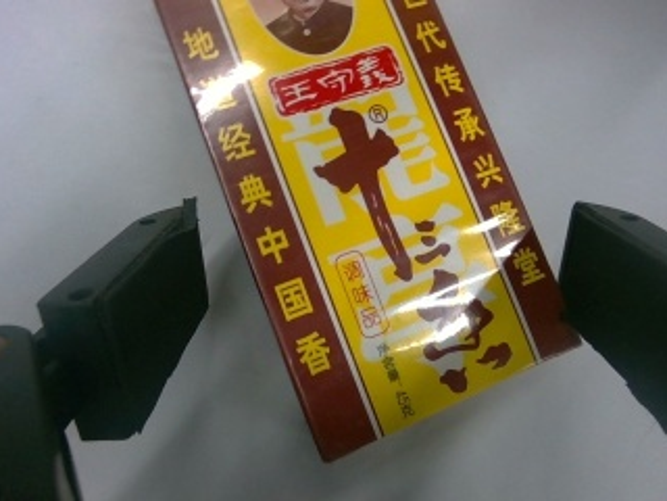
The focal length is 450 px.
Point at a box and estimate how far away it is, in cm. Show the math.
Position in the image: (411, 293)
Edges: (240, 231), (491, 133)
Size in pixels = √((491 - 240)² + (231 - 133)²) = 269 px
Actual size ≈ 5.4 cm
Depth = focal length · actual size / size in pixels = 450 · 5.4 / 269 = 9.0 cm
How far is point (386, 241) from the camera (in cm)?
8.7
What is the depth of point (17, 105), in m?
0.106
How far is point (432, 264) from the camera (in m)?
0.088
